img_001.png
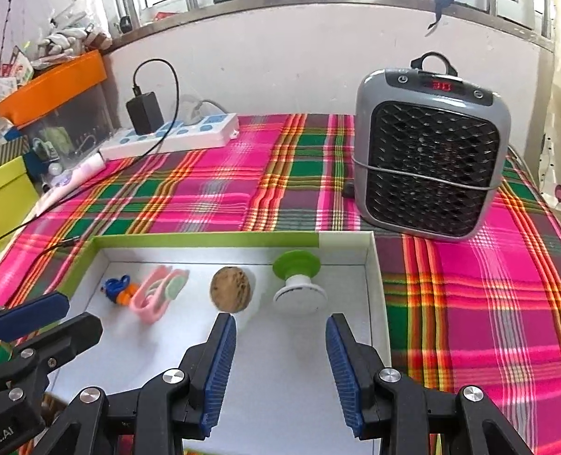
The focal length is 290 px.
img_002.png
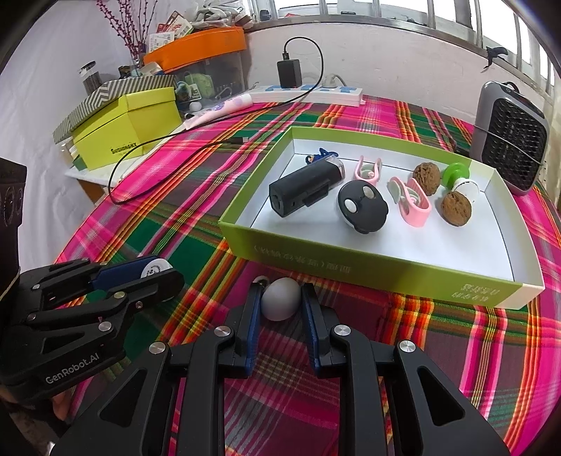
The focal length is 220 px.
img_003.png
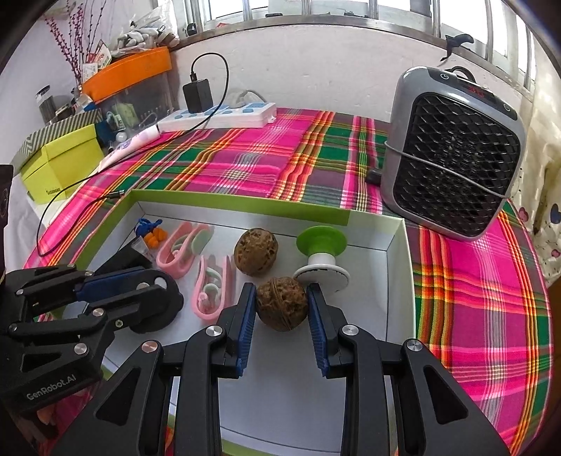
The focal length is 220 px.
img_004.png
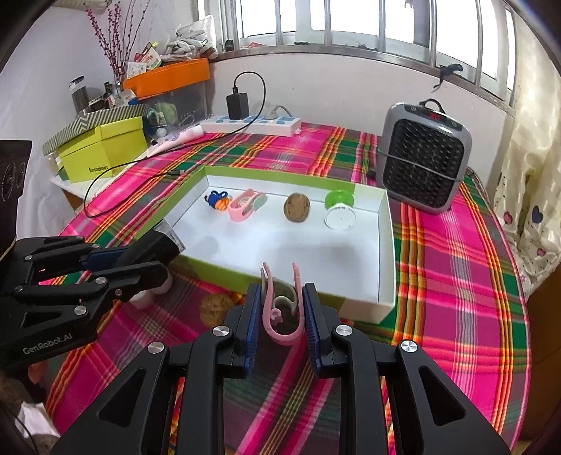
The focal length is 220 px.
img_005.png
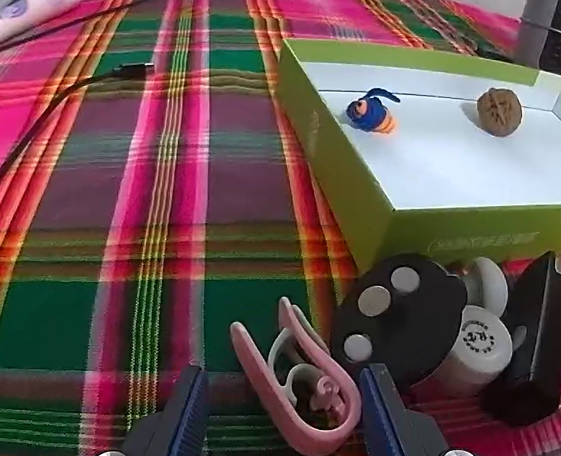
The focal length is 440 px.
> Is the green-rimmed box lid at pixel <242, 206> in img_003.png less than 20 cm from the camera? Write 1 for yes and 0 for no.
1
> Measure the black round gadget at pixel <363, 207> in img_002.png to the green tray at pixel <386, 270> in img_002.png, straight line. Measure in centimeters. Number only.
5.6
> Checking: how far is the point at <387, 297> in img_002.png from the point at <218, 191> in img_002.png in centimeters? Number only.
17.7
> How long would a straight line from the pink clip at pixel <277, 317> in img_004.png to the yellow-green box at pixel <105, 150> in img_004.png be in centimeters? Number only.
49.8
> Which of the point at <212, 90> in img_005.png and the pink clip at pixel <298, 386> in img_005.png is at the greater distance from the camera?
point at <212, 90> in img_005.png
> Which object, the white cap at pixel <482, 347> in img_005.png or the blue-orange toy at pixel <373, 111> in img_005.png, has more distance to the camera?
blue-orange toy
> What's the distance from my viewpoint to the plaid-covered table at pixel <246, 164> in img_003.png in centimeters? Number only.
24.1
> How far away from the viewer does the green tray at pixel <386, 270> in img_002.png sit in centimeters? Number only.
10.3
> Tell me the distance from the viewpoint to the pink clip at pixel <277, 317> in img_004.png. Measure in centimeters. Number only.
10.8
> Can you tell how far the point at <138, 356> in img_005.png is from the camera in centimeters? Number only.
13.3
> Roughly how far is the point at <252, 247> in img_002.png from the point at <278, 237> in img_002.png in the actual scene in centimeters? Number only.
2.5
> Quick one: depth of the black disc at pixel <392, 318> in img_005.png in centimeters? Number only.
13.2
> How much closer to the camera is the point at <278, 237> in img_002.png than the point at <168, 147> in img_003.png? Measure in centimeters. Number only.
20.5
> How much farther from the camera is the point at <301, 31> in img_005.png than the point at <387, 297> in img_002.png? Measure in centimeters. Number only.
22.2
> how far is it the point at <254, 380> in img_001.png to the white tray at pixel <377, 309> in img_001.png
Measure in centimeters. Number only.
8.6
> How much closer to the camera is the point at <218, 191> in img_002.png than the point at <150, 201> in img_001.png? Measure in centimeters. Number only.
10.5
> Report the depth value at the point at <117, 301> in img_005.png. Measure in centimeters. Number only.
14.6
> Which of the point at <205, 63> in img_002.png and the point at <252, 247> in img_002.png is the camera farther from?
point at <205, 63> in img_002.png
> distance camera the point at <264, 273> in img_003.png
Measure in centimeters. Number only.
14.0
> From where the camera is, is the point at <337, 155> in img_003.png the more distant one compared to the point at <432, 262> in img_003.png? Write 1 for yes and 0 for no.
1
